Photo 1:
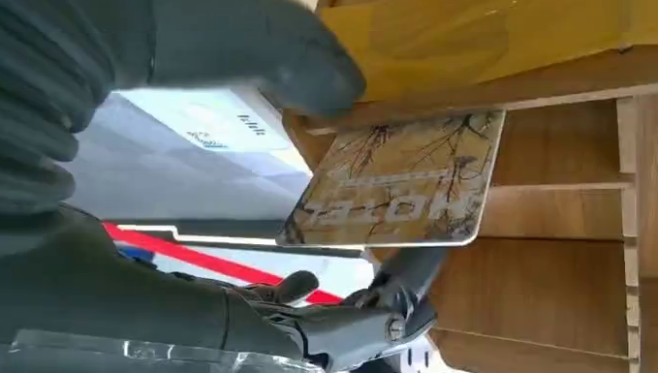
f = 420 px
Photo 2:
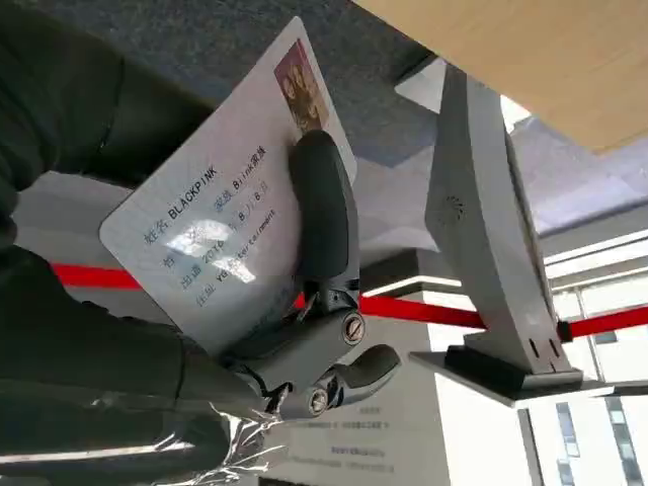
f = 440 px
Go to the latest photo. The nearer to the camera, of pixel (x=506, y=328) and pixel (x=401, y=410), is pixel (x=506, y=328).
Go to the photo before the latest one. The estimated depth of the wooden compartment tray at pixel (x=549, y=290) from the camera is 189 millimetres.
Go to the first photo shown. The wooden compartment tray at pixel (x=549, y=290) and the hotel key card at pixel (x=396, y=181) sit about 130 millimetres from each other.
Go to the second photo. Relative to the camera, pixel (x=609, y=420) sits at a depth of 3035 millimetres.
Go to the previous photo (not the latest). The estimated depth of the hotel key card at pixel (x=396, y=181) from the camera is 106 millimetres.
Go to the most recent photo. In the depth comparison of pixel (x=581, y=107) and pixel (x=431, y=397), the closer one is pixel (x=581, y=107).
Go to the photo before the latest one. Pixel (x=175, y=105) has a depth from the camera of 247 millimetres.
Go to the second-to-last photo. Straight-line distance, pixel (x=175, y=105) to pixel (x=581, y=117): 207 millimetres.
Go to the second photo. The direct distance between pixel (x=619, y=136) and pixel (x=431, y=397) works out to 2744 millimetres.
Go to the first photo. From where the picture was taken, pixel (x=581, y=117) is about 118 millimetres away.
